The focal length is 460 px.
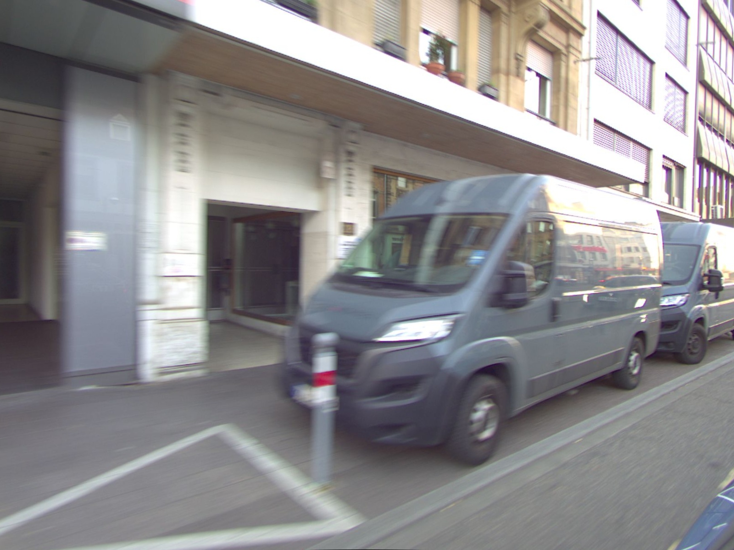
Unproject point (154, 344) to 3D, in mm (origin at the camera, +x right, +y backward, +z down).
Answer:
(-2602, -5596, 823)

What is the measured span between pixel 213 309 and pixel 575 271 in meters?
8.36

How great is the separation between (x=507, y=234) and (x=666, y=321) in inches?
200

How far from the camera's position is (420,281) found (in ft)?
12.5

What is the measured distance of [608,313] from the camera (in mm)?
5081

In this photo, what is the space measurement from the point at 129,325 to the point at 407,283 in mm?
3456

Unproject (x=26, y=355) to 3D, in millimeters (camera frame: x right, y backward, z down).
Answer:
(-4794, -6426, 1090)

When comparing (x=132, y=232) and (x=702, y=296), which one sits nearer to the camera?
(x=132, y=232)

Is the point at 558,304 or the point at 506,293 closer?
the point at 506,293

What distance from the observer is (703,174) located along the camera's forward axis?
2160cm

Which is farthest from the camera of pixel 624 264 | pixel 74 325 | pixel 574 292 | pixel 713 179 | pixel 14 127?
pixel 713 179

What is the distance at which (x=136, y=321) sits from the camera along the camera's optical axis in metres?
5.41

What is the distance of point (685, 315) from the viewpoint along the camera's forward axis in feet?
23.8

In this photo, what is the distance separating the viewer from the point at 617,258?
5171 mm

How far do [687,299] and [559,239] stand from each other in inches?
185

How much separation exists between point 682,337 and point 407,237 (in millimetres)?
4937

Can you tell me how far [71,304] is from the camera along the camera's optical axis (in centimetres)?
494

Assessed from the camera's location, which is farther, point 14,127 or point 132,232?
point 14,127

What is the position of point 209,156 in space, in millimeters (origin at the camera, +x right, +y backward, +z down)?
(-2186, -6317, -1598)

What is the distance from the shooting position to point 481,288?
351 centimetres

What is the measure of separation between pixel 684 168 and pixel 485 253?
2144 cm

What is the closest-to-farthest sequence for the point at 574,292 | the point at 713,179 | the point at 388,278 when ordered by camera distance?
the point at 388,278
the point at 574,292
the point at 713,179

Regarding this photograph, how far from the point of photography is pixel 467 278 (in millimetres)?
3589
